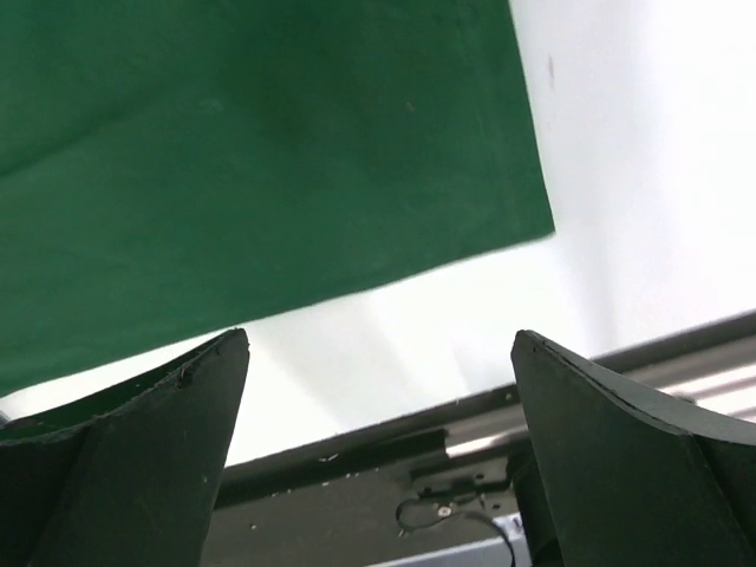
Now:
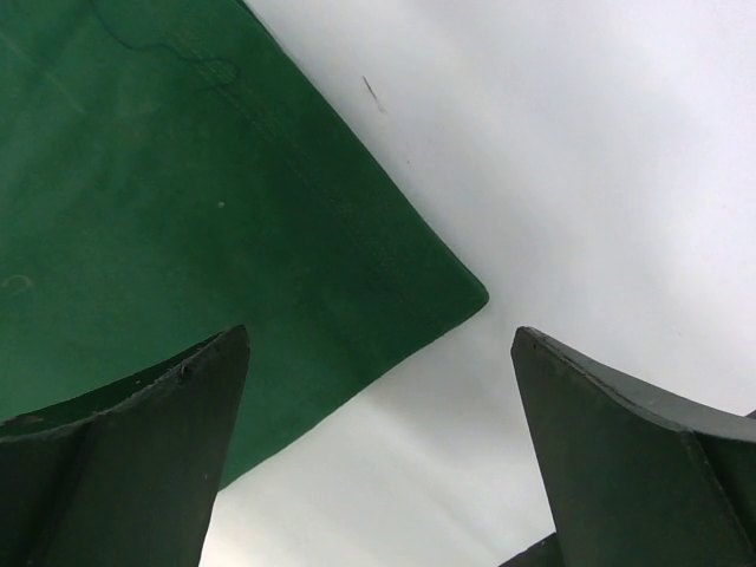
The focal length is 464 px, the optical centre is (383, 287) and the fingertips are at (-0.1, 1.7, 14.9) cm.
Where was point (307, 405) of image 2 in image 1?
[401, 265]
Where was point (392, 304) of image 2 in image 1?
[494, 216]
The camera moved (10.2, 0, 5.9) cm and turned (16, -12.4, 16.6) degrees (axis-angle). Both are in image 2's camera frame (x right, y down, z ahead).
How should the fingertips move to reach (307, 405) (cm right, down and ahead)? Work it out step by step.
Same point in image 1: (401, 265)
Lens distortion: small
With the camera's turn undone = (401, 265) rotated by (-16, 12.4, -16.6) degrees = (517, 377)
Shift in x = 517 - 307 = 210 px
Pixels from centre = 517 - 383 = 134 px
Depth = (focal length · move right - pixels from centre · move ahead) / shift = (464 · 10.2 - 134 · 5.9) / 210 = (4732.8 - 790.6) / 210 = 3942.2 / 210 = 18.8 cm
Right of the camera = (x - centre x) · depth / focal length = (307 - 383) · 18.8 / 464 = -3.1 cm
Down from the camera = (y - centre y) · depth / focal length = (405 - 287) · 18.8 / 464 = 4.8 cm
From the fingertips = (right, down, depth) - fingertips = (-3.1, 4.8, 18.8) - (-0.1, 1.7, 14.9) = (-3.0, 3.1, 3.9) cm
Between the fingers? no
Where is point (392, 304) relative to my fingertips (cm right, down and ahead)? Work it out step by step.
Same point in image 1: (494, 216)
Lens distortion: small
With the camera's turn undone = (494, 216) rotated by (-16, 12.4, -16.6) degrees = (596, 299)
Shift in x = 596 - 392 = 204 px
Pixels from centre = 596 - 383 = 213 px
Depth = (focal length · move right - pixels from centre · move ahead) / shift = (464 · 10.2 - 213 · 5.9) / 204 = (4732.8 - 1256.7) / 204 = 3476.1 / 204 = 17.0 cm
Right of the camera = (x - centre x) · depth / focal length = (392 - 383) · 17.0 / 464 = 0.3 cm
Down from the camera = (y - centre y) · depth / focal length = (304 - 287) · 17.0 / 464 = 0.6 cm
From the fingertips = (right, down, depth) - fingertips = (0.3, 0.6, 17.0) - (-0.1, 1.7, 14.9) = (0.4, -1.1, 2.1) cm
Between the fingers? no
